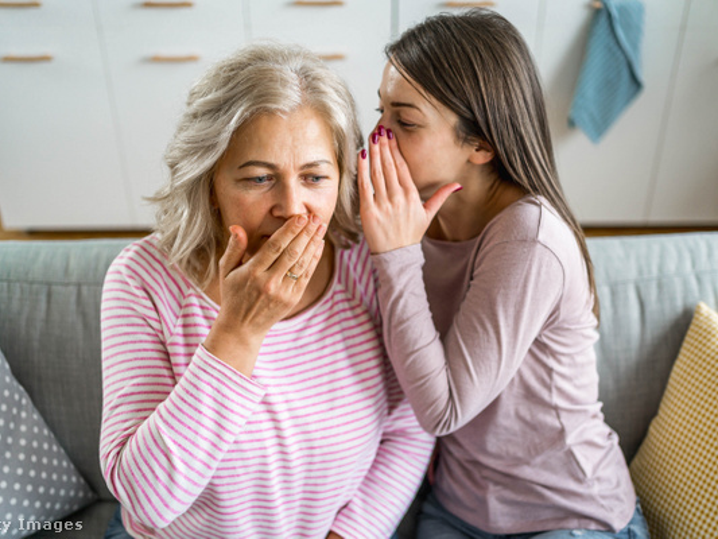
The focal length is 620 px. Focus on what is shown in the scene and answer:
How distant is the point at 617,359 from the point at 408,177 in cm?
67

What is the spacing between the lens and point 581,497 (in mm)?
1129

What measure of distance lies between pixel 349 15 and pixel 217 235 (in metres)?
2.22

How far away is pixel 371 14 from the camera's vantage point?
2965 mm

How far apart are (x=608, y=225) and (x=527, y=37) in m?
1.20

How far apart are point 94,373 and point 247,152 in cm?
68

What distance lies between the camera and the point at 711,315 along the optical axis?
129 centimetres

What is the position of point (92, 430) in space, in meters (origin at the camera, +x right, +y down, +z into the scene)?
(-0.57, 0.34, 1.34)

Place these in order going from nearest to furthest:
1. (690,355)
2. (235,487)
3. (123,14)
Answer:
(235,487)
(690,355)
(123,14)

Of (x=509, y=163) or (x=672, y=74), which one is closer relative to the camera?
(x=509, y=163)

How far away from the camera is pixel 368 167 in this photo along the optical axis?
1.12m

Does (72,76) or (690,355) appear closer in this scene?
(690,355)

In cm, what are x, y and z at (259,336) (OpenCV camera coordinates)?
(-15, 10, 92)

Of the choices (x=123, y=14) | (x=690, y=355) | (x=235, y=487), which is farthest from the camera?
(x=123, y=14)

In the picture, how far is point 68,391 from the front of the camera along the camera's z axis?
133 cm

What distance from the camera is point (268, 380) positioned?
102cm

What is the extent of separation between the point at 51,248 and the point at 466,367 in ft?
3.22

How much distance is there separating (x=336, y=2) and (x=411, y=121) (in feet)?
6.86

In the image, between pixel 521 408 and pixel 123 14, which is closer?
pixel 521 408

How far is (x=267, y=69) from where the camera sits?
96 cm

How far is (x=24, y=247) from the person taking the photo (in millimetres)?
1429

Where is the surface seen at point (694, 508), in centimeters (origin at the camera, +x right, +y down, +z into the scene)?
(64, 46, 115)

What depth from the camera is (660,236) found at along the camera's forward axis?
147 centimetres
